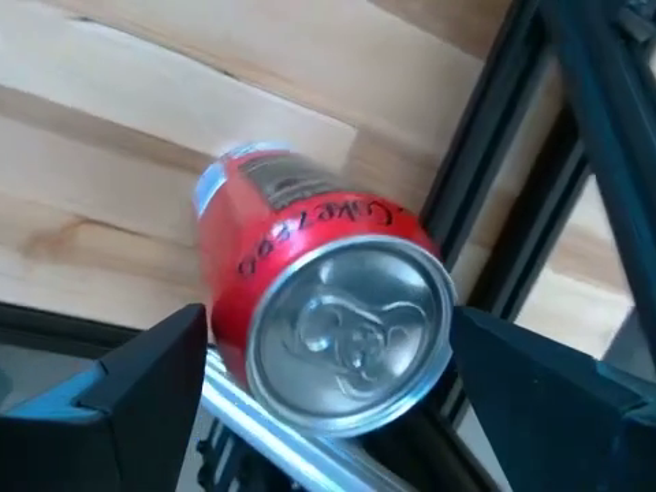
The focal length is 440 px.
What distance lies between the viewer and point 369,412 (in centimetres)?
11.1

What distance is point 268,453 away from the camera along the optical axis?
0.201 m

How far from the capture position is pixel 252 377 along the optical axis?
0.098 m

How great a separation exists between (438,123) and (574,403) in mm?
182

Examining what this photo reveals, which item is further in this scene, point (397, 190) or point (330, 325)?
point (397, 190)

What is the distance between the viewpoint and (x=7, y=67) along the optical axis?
16.5 centimetres

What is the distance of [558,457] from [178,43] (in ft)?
0.619

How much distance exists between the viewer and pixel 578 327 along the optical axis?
11.63 inches

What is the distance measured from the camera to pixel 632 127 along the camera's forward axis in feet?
0.531

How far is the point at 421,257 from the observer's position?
0.340 ft

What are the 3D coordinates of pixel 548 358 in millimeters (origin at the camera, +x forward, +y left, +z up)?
(78, -37, -19)

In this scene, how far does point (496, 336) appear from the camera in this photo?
87 millimetres

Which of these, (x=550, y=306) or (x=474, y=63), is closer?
(x=474, y=63)

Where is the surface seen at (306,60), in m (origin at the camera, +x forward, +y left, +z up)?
(0.199, 0.010, 0.083)

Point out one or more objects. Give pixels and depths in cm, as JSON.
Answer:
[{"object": "red can", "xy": [324, 308], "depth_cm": 10.2}]

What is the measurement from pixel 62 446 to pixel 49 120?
0.172 metres

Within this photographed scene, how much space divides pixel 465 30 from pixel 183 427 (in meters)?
0.213

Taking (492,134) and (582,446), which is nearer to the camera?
(582,446)
